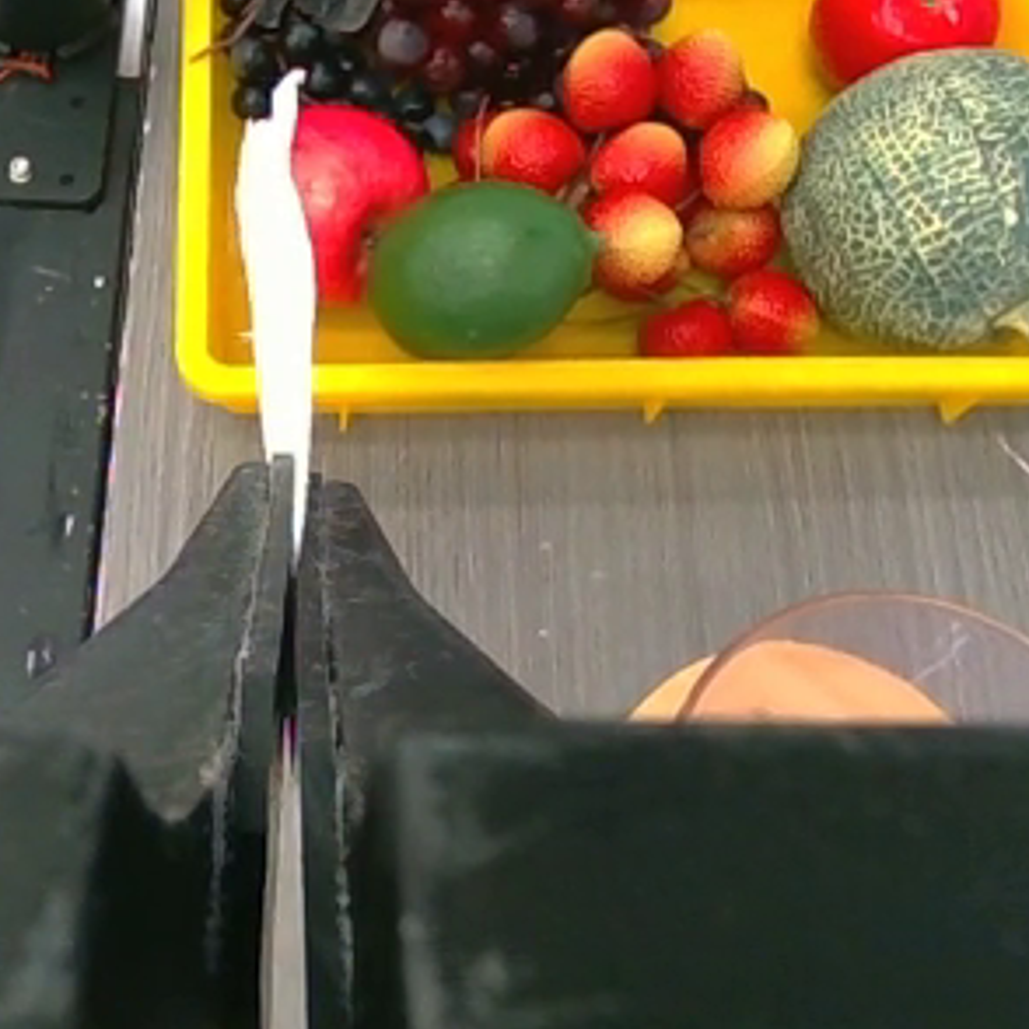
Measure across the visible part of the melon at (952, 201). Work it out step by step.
True size ≈ 10.3 cm
Opposite edges: (885, 68), (1011, 319)
Size in pixels = √((1011 - 885)² + (319 - 68)²) = 281 px
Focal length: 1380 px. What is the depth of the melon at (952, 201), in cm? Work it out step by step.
Distance = focal length · true size / size in pixels = 1380 · 10.3 / 281 = 50.6 cm
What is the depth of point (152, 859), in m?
0.045
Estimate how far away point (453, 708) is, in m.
0.083
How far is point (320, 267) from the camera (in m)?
0.525
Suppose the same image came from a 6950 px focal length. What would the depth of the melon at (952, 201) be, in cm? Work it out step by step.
Distance = focal length · true size / size in pixels = 6950 · 10.3 / 281 = 254.8 cm
